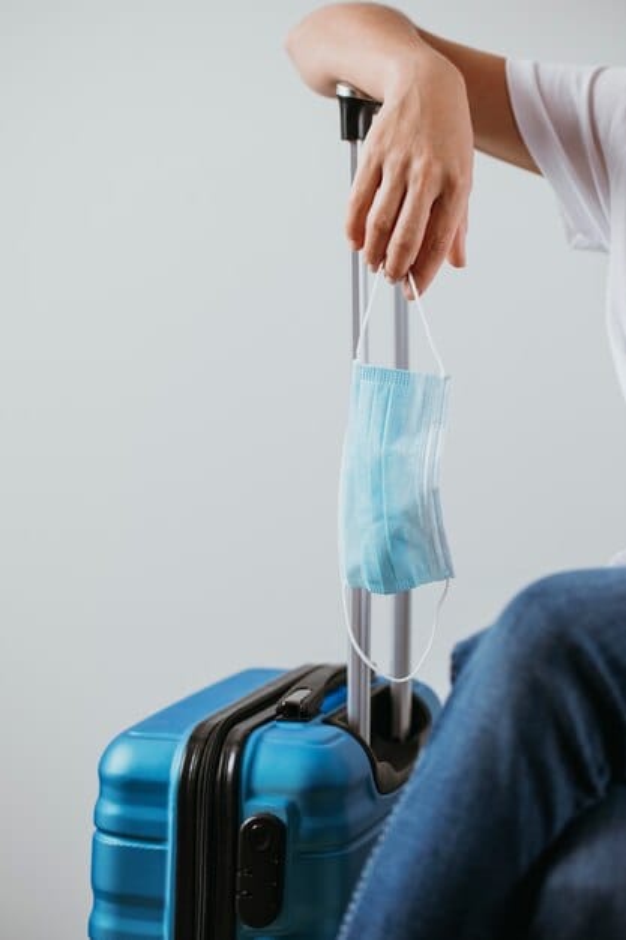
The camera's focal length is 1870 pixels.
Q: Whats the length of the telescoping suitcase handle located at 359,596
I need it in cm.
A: 52cm
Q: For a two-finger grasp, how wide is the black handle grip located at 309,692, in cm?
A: 3cm
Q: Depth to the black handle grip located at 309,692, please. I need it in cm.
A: 150cm
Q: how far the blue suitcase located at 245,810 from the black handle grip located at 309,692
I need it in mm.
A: 154mm
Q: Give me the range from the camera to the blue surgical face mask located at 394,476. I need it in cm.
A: 138cm
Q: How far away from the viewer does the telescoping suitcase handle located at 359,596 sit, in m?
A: 1.52m
